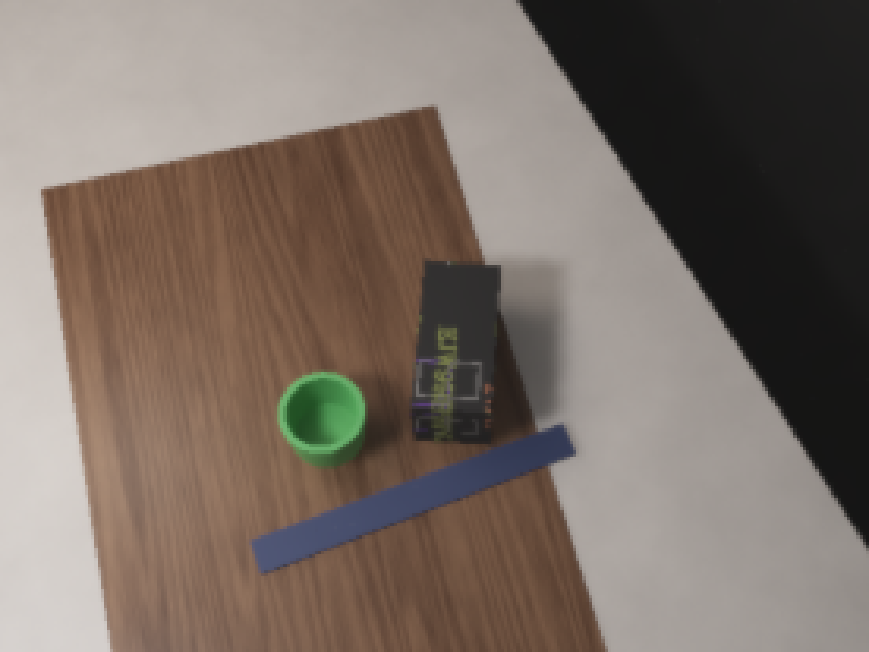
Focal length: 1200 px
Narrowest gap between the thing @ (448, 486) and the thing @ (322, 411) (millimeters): 30
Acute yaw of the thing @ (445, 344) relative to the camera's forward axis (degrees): 7
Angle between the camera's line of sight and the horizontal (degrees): 64
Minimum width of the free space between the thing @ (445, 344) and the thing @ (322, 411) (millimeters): 33
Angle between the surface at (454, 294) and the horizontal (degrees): 0
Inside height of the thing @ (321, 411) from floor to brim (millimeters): 40
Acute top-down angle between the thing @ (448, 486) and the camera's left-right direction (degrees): 21
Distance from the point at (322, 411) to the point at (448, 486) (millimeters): 110
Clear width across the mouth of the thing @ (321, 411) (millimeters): 52
